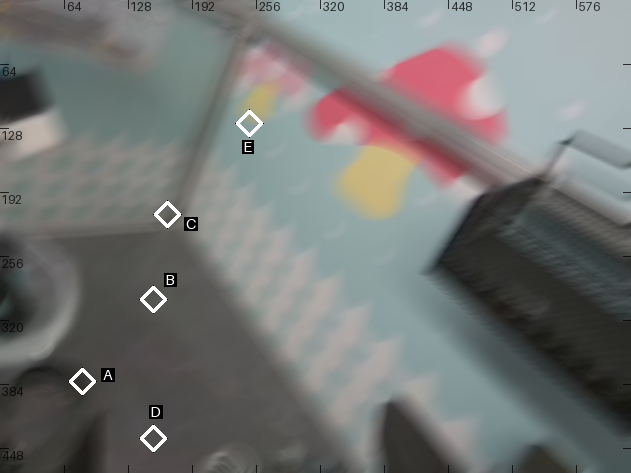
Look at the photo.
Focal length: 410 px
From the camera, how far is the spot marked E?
78.4 cm
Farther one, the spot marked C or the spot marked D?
The spot marked C
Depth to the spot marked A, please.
48.2 cm
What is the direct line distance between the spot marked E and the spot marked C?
29.2 cm
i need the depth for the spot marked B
64.8 cm
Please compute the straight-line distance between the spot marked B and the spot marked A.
18.3 cm
